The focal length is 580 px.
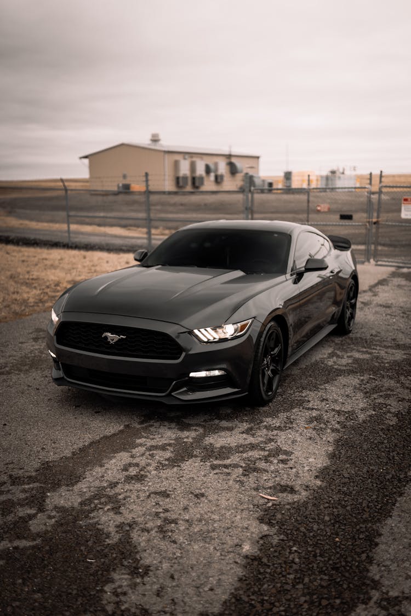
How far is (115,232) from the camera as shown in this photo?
25.3 meters

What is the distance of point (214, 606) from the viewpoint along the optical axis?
2492 mm

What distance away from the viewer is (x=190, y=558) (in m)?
2.80

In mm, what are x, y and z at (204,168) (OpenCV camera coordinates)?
(-119, -12062, 50250)

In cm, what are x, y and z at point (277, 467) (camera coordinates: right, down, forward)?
(47, 103, 376)

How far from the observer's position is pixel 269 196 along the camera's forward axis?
51.3 m

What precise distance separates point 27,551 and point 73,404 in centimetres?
207

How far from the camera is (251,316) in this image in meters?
4.52

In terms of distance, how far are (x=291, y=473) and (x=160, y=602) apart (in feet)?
4.59

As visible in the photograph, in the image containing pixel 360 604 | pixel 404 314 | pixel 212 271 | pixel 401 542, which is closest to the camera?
pixel 360 604

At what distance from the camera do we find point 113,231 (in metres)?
26.1

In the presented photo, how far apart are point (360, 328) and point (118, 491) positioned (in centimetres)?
510

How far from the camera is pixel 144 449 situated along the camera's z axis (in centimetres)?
401

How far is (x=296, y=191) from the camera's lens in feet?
54.2

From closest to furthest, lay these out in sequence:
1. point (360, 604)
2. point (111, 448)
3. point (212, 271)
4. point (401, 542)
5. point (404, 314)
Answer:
point (360, 604) → point (401, 542) → point (111, 448) → point (212, 271) → point (404, 314)

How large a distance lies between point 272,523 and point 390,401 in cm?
224

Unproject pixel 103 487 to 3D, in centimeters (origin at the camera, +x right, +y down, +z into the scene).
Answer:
(-62, 108, 349)

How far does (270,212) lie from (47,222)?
12.9 m

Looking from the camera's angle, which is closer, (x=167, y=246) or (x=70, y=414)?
(x=70, y=414)

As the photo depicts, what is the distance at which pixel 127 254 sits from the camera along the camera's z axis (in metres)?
16.2

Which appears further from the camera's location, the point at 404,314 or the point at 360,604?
the point at 404,314

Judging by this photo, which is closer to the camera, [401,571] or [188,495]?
[401,571]

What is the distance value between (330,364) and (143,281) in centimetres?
223
